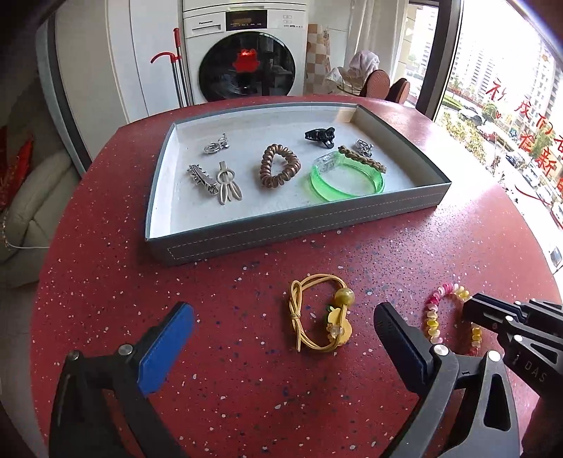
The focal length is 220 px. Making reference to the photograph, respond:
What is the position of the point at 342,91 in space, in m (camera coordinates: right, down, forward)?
(0.267, -0.685, 0.797)

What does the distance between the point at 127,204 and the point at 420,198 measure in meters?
0.31

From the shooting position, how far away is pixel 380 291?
0.484 feet

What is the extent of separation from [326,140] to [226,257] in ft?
0.60

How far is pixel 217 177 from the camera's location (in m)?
0.20

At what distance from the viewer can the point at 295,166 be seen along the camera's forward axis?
194 mm

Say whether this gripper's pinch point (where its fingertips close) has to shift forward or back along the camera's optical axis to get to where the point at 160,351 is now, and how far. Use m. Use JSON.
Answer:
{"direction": "back", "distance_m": 0.063}

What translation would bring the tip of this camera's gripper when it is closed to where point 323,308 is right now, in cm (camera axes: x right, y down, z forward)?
(2.7, 1.1, 1.0)

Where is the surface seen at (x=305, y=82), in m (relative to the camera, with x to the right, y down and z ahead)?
(0.126, -0.918, 1.018)

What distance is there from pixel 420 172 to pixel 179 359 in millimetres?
303

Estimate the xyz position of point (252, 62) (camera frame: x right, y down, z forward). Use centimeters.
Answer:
(-15.4, -87.4, 79.2)

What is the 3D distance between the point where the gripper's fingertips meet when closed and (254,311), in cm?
2.4

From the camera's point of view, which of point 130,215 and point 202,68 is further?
point 202,68

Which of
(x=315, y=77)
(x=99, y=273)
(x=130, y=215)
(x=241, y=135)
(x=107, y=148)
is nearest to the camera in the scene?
(x=99, y=273)

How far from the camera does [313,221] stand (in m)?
0.16

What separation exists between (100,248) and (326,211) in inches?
8.56

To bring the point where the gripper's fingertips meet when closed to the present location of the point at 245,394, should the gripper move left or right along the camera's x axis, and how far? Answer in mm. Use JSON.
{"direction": "left", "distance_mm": 23}

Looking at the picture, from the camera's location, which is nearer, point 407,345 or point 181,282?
point 407,345

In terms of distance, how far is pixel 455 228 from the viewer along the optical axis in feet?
0.62

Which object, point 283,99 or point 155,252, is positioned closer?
point 155,252

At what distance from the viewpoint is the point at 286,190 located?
0.20 m

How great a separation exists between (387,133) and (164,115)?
16.61 inches

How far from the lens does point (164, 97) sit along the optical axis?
82.4cm

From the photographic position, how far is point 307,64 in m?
0.92

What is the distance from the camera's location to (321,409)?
0.330ft

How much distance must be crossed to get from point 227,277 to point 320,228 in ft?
0.26

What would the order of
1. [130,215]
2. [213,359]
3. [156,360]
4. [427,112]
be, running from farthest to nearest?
1. [427,112]
2. [130,215]
3. [213,359]
4. [156,360]
